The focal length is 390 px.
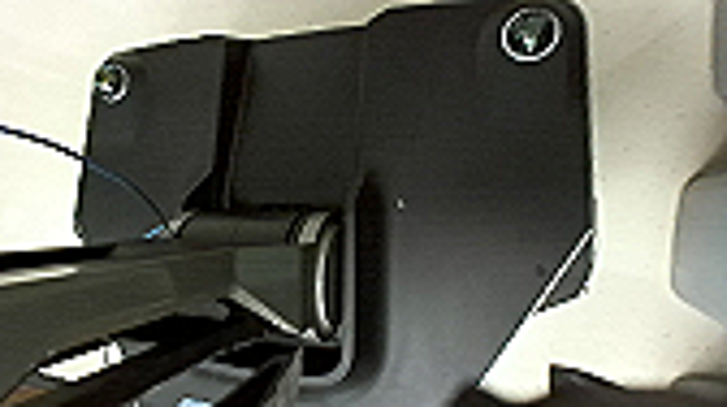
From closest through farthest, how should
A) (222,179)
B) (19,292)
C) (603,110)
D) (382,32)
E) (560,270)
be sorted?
(19,292), (560,270), (382,32), (222,179), (603,110)

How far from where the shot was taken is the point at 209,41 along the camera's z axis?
51.7 cm

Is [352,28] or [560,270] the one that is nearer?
[560,270]

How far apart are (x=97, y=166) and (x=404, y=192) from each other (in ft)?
1.450

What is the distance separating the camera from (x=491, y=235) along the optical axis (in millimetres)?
383

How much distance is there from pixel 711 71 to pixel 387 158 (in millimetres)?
524

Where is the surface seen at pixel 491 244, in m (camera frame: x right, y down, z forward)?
(0.126, 0.041, 0.382)

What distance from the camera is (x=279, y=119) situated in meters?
0.511

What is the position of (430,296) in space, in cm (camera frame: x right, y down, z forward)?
(6.7, 9.3, 38.6)

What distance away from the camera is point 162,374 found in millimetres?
239

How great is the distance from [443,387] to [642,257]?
419 millimetres

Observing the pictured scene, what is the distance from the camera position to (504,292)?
37.1cm

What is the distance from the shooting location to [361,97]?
47.2 centimetres

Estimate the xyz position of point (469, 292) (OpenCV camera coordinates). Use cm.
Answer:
(10.4, 8.7, 37.9)

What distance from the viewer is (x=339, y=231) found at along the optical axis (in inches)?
14.74

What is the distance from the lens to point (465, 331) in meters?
0.373

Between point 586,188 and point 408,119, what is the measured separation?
7.26 inches

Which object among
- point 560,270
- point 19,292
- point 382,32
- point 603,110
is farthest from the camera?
point 603,110

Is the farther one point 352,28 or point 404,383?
point 352,28

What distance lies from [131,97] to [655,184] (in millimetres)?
770

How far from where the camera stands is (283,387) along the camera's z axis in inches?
4.67

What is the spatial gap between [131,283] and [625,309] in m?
0.662

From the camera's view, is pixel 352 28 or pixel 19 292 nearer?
pixel 19 292
